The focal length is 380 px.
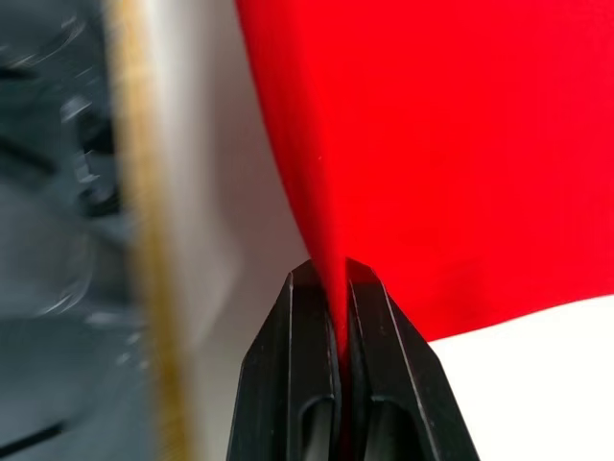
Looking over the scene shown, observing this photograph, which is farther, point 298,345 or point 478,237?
point 478,237

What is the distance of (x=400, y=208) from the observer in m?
0.104

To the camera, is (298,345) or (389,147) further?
(389,147)

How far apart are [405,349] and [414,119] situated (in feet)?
0.248

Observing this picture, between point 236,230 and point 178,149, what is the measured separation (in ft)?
0.115

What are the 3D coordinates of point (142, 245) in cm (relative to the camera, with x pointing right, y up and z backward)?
(-4.9, -0.5, -11.1)

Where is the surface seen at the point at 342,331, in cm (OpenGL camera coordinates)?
(0.6, -1.8, -6.7)

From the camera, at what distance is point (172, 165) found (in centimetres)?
11.9

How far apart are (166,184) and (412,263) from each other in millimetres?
77

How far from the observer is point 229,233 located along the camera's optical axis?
0.110 m

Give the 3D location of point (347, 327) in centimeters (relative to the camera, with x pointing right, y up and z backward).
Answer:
(0.7, -1.8, -6.7)

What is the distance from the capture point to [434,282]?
10.1cm

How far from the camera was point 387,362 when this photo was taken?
0.198 feet

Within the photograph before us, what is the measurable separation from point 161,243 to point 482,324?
9.4cm

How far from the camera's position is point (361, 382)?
2.37 inches

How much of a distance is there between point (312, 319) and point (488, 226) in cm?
6.7

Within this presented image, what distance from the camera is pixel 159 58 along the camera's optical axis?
0.131 metres

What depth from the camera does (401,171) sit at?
10.7 cm

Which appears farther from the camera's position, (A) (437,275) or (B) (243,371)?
(A) (437,275)

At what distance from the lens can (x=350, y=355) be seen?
6.5cm
